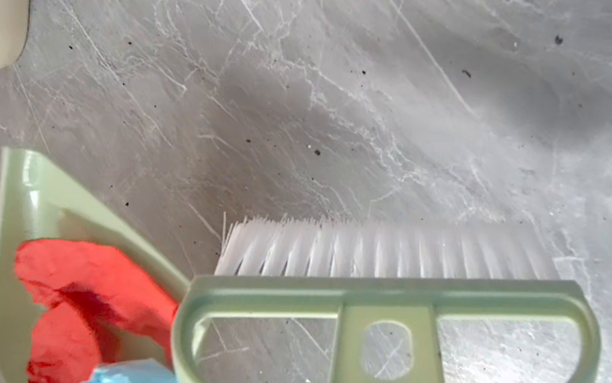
The distance from the camera to the point at (551, 338) is 20.6 centimeters.
The point at (499, 95) lies at roughly 20.9 centimeters from the camera.
In the depth comparison of the point at (566, 183) and the point at (304, 139), the closer one is the point at (566, 183).
Of the point at (588, 248) and the point at (226, 12), the camera is closer to the point at (588, 248).
The point at (551, 338) and the point at (226, 12) sit about 22.9 centimeters from each other.
The vector from the point at (304, 139) to the point at (588, 248) has a length of 14.7 centimeters.
